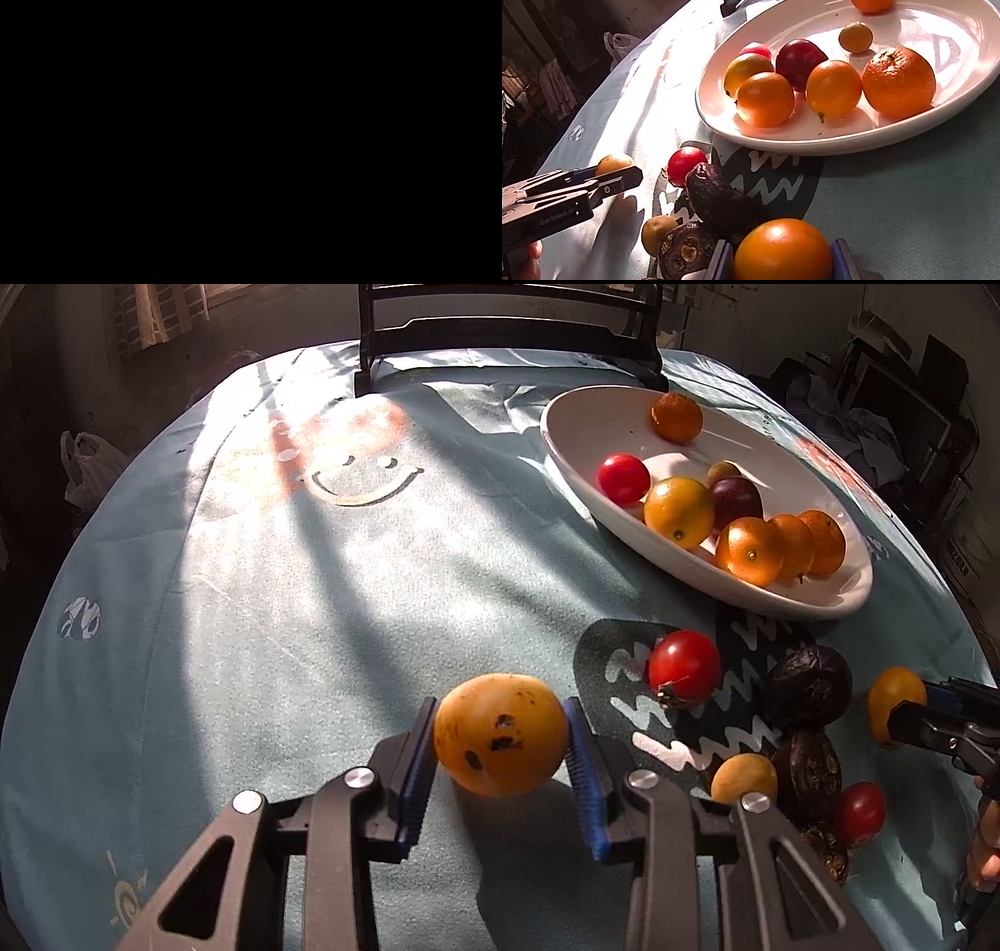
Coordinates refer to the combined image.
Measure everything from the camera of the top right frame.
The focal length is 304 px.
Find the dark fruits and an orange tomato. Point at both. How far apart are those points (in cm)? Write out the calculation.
Dark fruits: pixel (719, 195), depth: about 15.3 cm
Orange tomato: pixel (783, 264), depth: about 10.3 cm
Offset across the image: about 3.9 cm
Depth offset = 15.3 - 10.3 = 5.0 cm
Straight-line distance = sqrt(offset across the image^2 + depth offset^2) = sqrt(3.9^2 + 5.0^2) = 6.3 cm
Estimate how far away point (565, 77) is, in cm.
153.8
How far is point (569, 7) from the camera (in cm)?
116.3
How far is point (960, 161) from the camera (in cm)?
14.2
